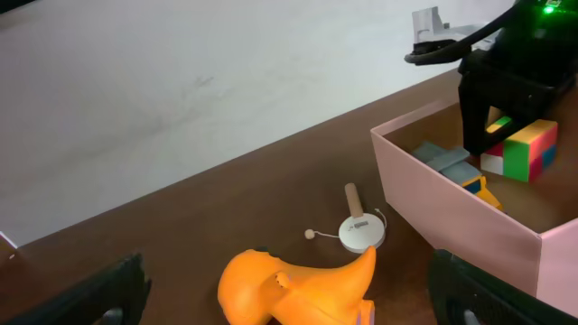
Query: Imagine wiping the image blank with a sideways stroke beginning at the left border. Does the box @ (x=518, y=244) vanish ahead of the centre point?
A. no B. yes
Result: A
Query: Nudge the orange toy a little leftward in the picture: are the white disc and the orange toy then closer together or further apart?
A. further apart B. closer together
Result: A
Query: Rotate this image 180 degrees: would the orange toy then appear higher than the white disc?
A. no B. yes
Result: B
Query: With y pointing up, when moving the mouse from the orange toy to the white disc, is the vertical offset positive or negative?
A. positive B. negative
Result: A
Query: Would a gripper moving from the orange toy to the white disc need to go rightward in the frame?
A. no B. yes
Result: B
